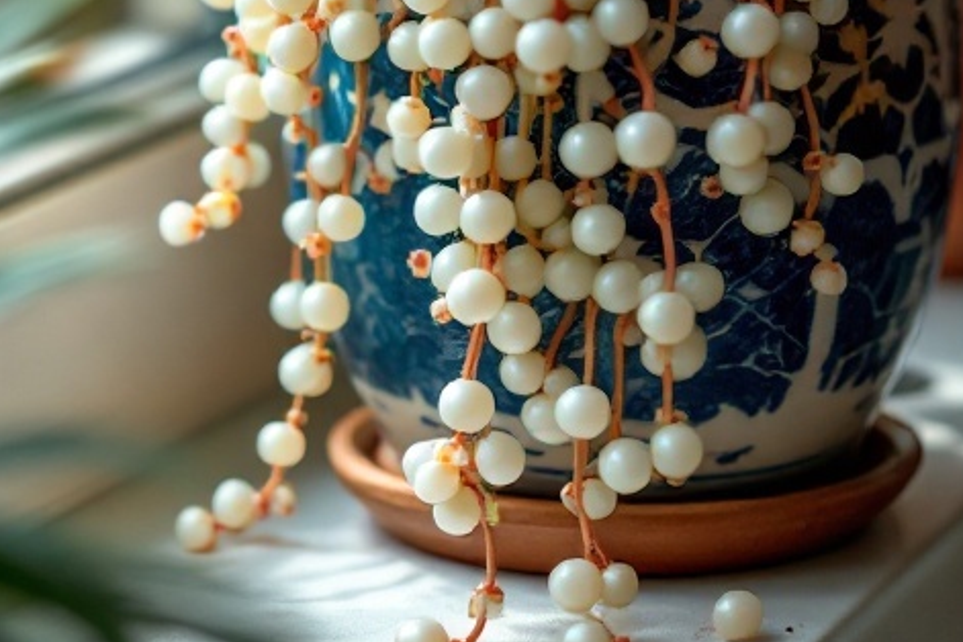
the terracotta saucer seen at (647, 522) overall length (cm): 12
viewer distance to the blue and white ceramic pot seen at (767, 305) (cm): 76
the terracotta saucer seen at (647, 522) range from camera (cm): 78
